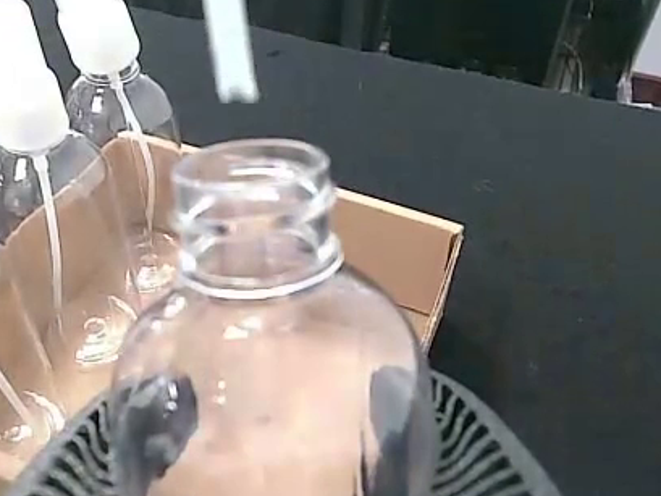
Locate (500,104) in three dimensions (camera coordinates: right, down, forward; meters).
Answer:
(0.091, -0.077, 0.395)

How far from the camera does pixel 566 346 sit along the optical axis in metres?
0.292

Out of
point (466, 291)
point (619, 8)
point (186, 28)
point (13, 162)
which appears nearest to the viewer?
point (13, 162)

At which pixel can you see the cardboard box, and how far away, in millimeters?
[419,249], 286 millimeters

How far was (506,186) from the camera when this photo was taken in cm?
35.3

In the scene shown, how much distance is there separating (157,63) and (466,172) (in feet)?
0.605

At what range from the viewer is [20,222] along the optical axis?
9.19 inches

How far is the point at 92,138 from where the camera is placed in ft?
0.830

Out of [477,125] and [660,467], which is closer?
[660,467]

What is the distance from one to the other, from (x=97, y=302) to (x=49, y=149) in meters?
0.086

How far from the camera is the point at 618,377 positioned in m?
0.284

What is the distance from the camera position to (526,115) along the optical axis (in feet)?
1.278

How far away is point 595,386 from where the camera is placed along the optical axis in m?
0.281

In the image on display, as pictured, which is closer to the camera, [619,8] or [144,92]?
[144,92]

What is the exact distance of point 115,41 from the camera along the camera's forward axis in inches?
9.44

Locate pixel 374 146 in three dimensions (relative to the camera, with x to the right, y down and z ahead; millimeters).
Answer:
(22, -51, 366)

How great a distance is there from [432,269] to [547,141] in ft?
0.421

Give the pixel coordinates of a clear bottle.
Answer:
(257, 357)

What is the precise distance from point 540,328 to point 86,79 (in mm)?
196
